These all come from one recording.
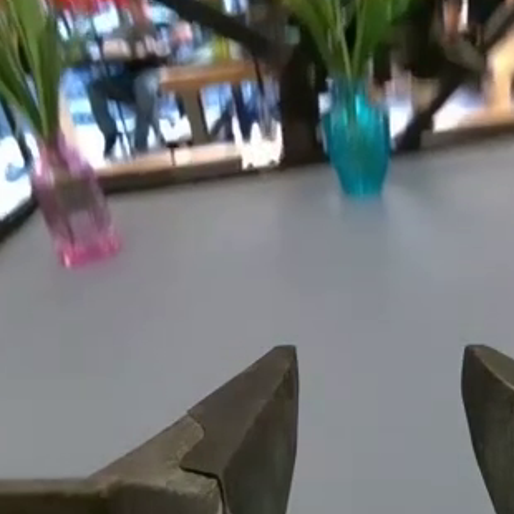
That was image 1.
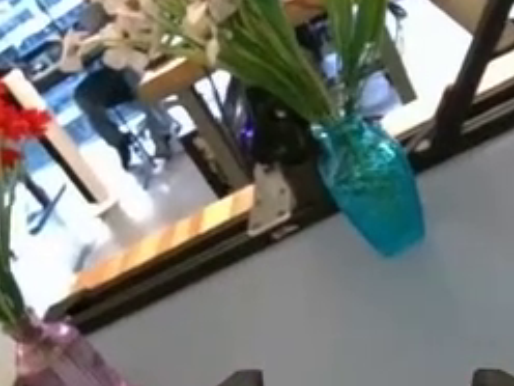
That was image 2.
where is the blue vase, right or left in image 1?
right
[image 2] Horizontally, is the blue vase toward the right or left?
right
